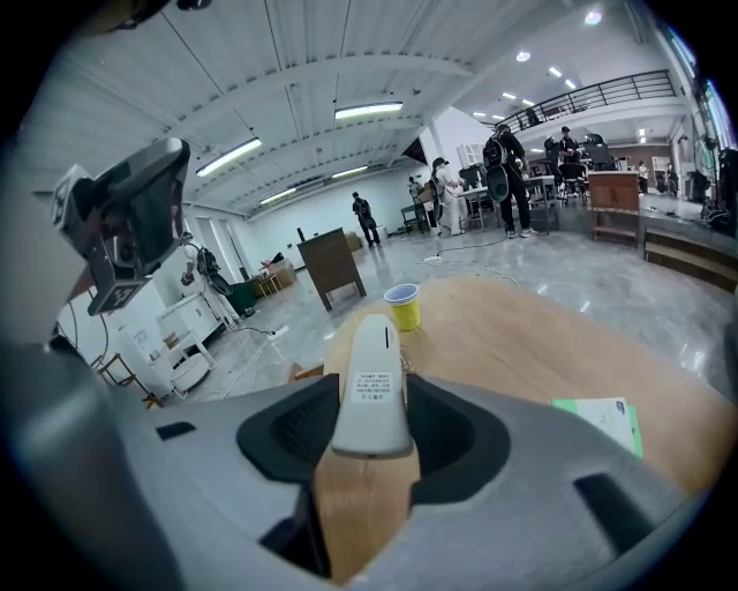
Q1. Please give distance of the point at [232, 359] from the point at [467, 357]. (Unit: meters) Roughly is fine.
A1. The actual distance between the point at [232, 359] and the point at [467, 357] is close to 2.08 meters.

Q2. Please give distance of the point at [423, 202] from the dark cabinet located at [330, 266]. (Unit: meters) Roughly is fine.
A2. The actual distance between the point at [423, 202] and the dark cabinet located at [330, 266] is close to 3.74 meters.

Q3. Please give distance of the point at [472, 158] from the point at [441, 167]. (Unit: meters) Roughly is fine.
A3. The actual distance between the point at [472, 158] and the point at [441, 167] is close to 2.35 meters.

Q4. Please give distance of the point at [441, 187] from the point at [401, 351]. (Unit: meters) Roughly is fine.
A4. The actual distance between the point at [441, 187] and the point at [401, 351] is close to 3.60 meters.

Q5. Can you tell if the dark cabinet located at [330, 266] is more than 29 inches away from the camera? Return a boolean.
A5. true

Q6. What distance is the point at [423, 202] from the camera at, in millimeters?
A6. The point at [423, 202] is at a depth of 4224 millimeters.

